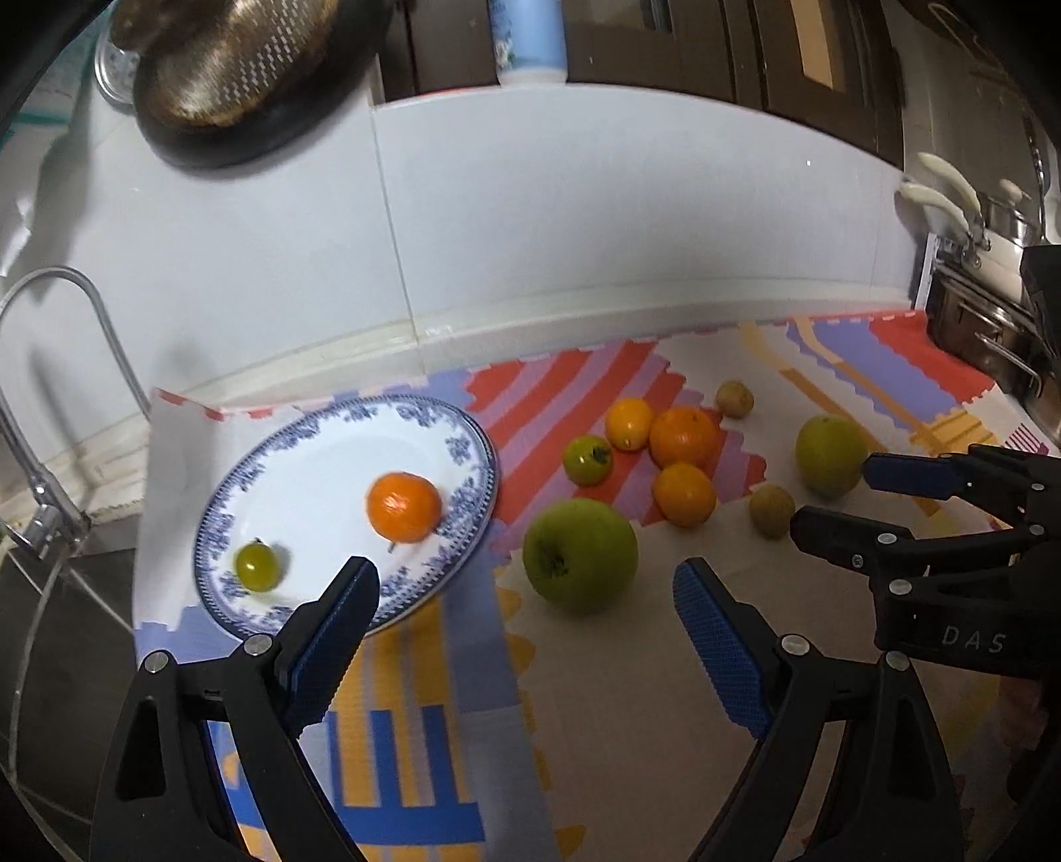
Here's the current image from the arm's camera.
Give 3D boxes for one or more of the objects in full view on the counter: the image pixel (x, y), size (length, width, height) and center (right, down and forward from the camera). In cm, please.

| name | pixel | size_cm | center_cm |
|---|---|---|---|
| green apple | [579, 555] | [4.3, 4.0, 4.5] | [2.2, 6.0, 16.9] |

